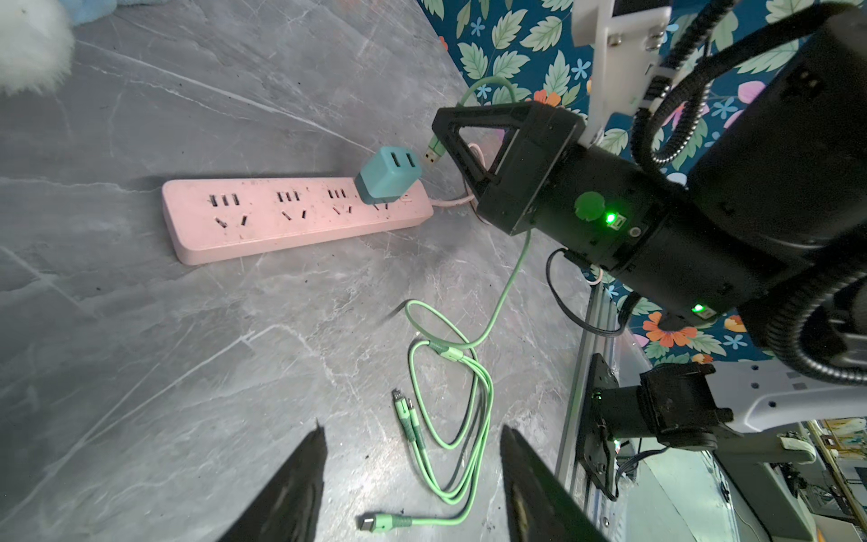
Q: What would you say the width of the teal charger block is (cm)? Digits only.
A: 4.0
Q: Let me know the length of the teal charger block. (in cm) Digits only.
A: 5.9
